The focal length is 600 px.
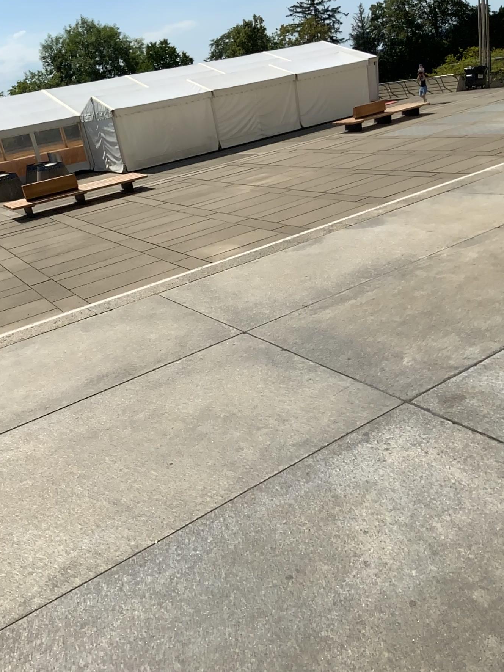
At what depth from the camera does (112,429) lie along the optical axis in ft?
9.74

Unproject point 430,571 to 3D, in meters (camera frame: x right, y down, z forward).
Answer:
(0.53, 0.70, 1.80)

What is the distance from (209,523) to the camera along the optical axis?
2189 millimetres

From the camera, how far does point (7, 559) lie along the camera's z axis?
7.25 ft

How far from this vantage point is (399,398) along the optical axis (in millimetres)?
2733

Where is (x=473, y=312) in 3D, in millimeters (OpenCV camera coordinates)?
(1249, -131, 3383)

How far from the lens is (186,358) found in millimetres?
3626

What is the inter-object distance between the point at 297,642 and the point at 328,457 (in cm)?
88

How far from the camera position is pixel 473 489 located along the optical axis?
6.90 feet

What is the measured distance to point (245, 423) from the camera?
279cm

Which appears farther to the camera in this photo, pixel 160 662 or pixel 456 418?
pixel 456 418

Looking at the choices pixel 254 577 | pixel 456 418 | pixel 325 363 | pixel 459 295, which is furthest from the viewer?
pixel 459 295

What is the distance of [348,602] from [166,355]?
2247 millimetres

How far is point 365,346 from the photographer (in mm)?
3220

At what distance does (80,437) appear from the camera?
2937mm

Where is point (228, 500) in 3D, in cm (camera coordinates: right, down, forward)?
(-9, 63, 230)

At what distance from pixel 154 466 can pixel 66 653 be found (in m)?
0.93

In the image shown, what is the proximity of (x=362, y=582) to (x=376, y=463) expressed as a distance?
1.98 feet

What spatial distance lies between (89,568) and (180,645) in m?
0.51

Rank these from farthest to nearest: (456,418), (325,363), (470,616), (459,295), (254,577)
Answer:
(459,295)
(325,363)
(456,418)
(254,577)
(470,616)

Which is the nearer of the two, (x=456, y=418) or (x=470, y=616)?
(x=470, y=616)

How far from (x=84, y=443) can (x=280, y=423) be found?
95 cm
